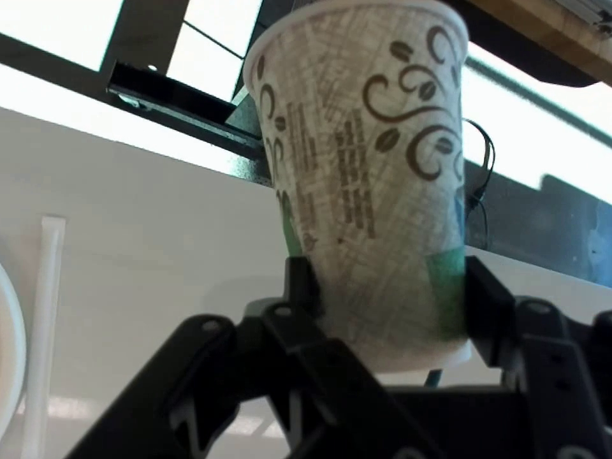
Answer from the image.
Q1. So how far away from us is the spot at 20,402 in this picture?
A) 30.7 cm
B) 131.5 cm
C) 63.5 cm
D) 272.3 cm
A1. A

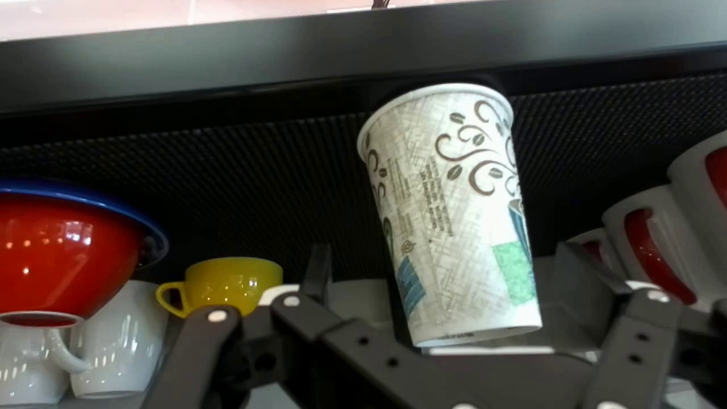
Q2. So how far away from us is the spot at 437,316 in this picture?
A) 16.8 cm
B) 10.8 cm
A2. A

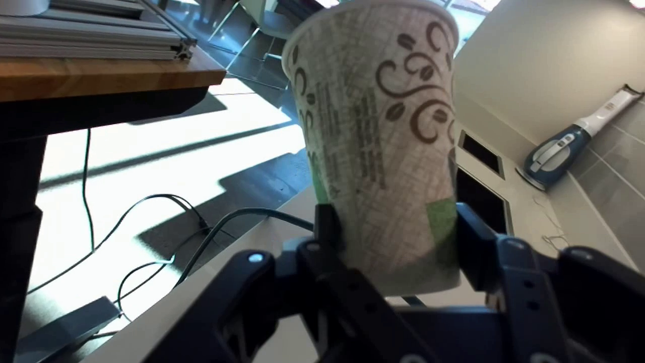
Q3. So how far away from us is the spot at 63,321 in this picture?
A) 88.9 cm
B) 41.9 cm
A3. A

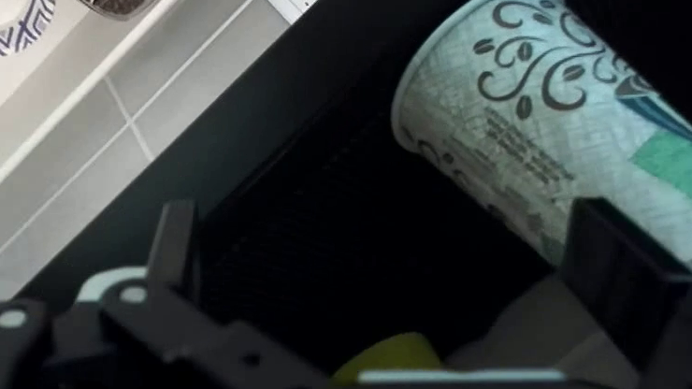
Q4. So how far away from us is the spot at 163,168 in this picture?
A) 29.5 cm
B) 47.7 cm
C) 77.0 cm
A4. A

